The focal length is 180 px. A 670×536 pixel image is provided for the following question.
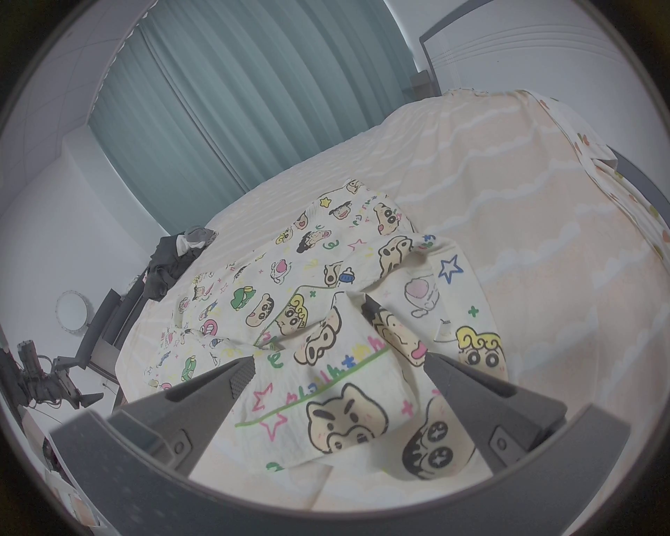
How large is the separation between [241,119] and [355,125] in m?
0.920

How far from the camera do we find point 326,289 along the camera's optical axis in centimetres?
20.4

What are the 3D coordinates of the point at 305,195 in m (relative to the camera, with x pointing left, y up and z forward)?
(0.084, 0.210, 0.501)

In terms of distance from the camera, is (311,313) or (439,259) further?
(311,313)

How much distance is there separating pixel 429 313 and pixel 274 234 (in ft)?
1.191

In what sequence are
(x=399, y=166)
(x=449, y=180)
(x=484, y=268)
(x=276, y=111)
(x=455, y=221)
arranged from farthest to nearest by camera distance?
1. (x=276, y=111)
2. (x=399, y=166)
3. (x=449, y=180)
4. (x=455, y=221)
5. (x=484, y=268)

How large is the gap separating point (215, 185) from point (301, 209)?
67.28 inches

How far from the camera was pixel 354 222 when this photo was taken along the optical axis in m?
0.263

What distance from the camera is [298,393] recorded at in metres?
0.110

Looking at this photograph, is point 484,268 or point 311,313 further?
point 311,313

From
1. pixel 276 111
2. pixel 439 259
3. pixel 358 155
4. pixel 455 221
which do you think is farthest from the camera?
pixel 276 111

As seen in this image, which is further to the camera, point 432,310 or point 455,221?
point 455,221

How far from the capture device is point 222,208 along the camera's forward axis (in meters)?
1.732

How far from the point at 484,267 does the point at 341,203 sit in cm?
25.1

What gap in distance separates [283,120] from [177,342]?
1.552 meters

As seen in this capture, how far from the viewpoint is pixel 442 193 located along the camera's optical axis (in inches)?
8.30

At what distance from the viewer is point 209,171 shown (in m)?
1.411

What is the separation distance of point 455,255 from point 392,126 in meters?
0.579

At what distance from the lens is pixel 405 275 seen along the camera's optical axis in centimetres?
16.3

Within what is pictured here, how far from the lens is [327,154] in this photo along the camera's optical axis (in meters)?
0.862

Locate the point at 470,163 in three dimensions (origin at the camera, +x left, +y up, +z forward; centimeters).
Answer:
(-17.9, 13.7, 18.1)

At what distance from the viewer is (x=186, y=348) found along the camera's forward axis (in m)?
0.241

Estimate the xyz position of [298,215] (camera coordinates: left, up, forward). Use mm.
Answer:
(83, 124, 414)
